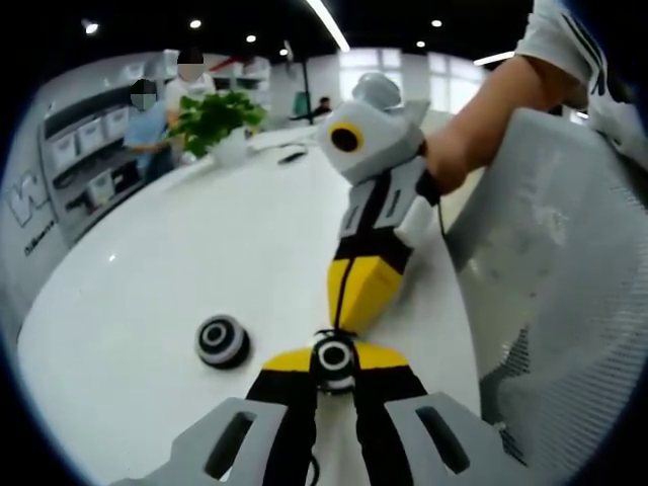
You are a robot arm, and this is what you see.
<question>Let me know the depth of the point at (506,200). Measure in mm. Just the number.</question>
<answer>164</answer>
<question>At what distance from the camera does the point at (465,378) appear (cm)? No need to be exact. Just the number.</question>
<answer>11</answer>
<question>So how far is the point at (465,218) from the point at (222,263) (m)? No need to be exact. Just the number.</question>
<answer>0.29</answer>
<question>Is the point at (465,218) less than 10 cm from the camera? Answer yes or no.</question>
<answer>no</answer>
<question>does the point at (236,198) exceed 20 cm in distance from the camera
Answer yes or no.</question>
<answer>yes</answer>
